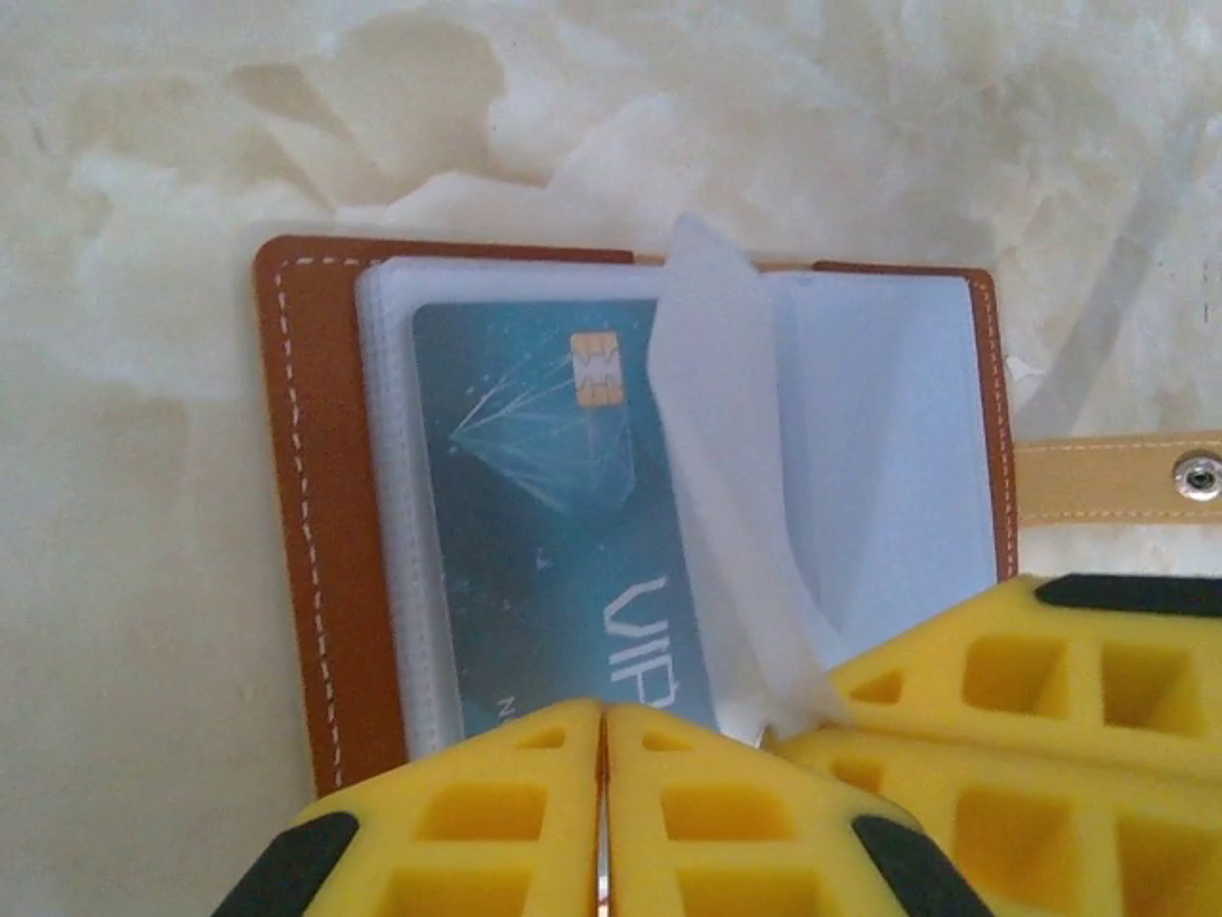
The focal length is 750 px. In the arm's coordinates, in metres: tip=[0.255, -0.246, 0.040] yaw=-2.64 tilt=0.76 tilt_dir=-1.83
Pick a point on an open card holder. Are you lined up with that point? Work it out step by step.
Open card holder: pixel (325, 497)
Going straight down, the gripper lands at: (540, 709)
Offset right in the picture: about -0.029 m
Offset up in the picture: about 0.031 m
Picture right, in the arm's axes = (cos(yaw), sin(yaw)) = (cos(-2.64), sin(-2.64)) = (-0.877, -0.481)
Picture up, in the arm's axes = (-sin(yaw), cos(yaw)) = (0.481, -0.877)
Move = offset right * picture right + offset up * picture up = -0.029 * (-0.877, -0.481) + 0.031 * (0.481, -0.877) = (0.040, -0.013) m
New position = tip + move = (0.255, -0.246) + (0.040, -0.013) = (0.295, -0.259) m
Length of the move = sqrt(0.040^2 + (-0.013)^2) = 0.042 m
Lined up (within 0.02 m)? 0.042 >= 0.02, so no
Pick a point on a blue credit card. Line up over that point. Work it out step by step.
Blue credit card: pixel (547, 516)
Going straight down, the gripper lands at: (540, 709)
Offset right in the picture: about 0.001 m
Offset up in the picture: about 0.028 m
Picture right, in the arm's axes = (cos(yaw), sin(yaw)) = (cos(-2.64), sin(-2.64)) = (-0.877, -0.481)
Picture up, in the arm's axes = (-sin(yaw), cos(yaw)) = (0.481, -0.877)
Move = offset right * picture right + offset up * picture up = 0.001 * (-0.877, -0.481) + 0.028 * (0.481, -0.877) = (0.013, -0.025) m
New position = tip + move = (0.255, -0.246) + (0.013, -0.025) = (0.268, -0.271) m
Length of the move = sqrt(0.013^2 + (-0.025)^2) = 0.028 m
Lined up already (within 0.02 m)? 0.028 >= 0.02, so no
